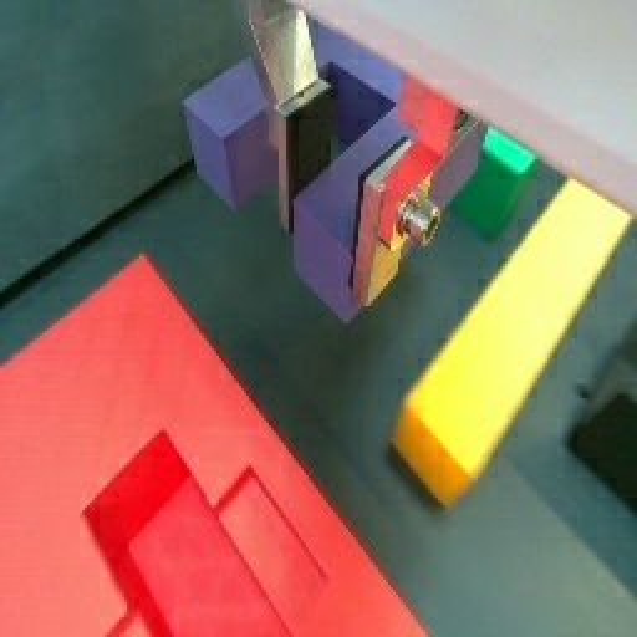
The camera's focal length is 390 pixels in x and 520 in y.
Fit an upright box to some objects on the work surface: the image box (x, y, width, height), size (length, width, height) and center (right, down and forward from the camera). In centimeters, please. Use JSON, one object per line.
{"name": "yellow rectangular block", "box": [393, 182, 237, 323], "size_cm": [17.0, 3.8, 3.7], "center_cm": [11.0, 0.4, 21.9]}

